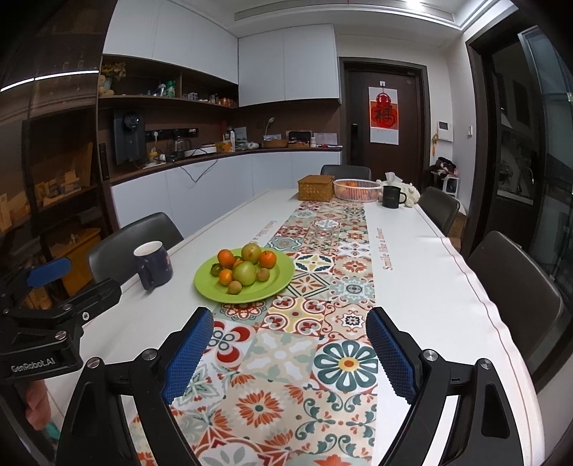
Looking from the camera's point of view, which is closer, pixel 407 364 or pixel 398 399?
pixel 407 364

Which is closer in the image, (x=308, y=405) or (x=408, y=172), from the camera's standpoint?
(x=308, y=405)

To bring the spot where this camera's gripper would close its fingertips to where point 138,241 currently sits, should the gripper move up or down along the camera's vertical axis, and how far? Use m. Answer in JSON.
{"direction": "up", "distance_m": 0.052}

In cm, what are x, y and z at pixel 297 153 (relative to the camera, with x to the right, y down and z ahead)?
(7.3, -90.1, 199.7)

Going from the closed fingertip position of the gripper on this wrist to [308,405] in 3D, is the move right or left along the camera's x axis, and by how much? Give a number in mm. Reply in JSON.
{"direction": "right", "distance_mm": 22}

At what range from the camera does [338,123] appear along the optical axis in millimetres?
2010

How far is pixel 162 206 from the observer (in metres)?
1.124

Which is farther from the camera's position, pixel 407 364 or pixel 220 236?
pixel 220 236

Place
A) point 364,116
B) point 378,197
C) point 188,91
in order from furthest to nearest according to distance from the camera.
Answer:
point 364,116 > point 188,91 > point 378,197

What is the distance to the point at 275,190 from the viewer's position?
4.405ft

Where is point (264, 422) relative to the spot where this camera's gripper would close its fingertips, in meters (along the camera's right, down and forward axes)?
(-0.031, 0.169, 0.068)

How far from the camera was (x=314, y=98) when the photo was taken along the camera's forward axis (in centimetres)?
171.1

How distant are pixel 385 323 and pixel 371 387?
209 millimetres

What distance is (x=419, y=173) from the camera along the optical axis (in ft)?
6.844

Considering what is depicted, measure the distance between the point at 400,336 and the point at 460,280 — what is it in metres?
0.497

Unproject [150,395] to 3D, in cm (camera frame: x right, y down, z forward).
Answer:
(-4.6, 4.9, 5.0)

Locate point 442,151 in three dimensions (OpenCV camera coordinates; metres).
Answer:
(1.644, -1.025, 1.792)

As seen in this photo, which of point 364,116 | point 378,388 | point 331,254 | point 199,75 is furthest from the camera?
point 364,116

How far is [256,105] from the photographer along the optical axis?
1926mm

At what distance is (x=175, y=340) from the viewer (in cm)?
8.1

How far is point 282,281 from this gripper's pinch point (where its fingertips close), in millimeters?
308

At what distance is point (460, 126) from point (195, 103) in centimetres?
250.1

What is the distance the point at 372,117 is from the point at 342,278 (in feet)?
7.605

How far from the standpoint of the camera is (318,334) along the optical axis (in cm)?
32.9

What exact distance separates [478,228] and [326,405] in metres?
2.086

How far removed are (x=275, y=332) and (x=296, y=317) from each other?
0.050 meters

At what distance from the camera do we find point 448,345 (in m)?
0.266
